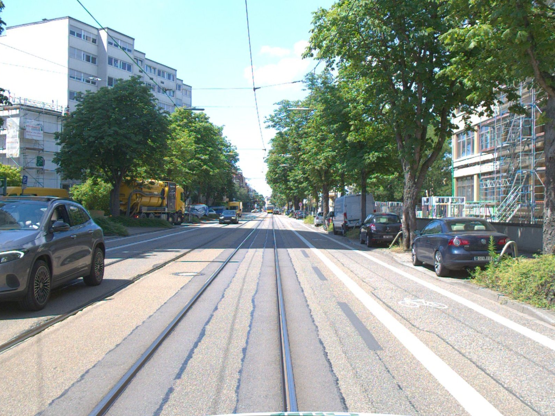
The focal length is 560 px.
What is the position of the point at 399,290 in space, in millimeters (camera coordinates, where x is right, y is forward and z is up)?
(2371, 10855, -1528)

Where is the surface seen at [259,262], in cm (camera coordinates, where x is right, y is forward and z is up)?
(-51, 1590, -149)

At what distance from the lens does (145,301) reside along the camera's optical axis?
918 cm

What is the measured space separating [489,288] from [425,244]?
4.70 metres

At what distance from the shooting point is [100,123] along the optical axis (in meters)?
40.0

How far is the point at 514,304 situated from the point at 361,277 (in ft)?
13.3

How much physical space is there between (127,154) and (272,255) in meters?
25.9

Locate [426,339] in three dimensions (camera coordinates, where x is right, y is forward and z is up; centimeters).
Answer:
(180, 675, -151)

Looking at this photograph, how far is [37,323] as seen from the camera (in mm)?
7330

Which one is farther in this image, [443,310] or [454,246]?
[454,246]

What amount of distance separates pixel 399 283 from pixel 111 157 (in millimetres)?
33892

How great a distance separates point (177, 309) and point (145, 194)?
128 ft

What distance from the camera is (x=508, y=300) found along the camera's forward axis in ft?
32.3

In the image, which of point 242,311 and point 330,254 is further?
point 330,254

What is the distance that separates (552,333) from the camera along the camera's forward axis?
7429 mm

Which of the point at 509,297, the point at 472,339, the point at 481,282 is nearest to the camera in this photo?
the point at 472,339

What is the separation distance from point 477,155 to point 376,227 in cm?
2846

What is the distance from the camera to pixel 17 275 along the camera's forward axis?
821 cm

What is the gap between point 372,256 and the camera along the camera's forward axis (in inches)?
781

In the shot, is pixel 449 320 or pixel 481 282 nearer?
pixel 449 320

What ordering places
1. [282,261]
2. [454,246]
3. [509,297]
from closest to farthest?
[509,297] → [454,246] → [282,261]

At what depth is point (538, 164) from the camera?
38.0m

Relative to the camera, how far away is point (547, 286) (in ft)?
30.5
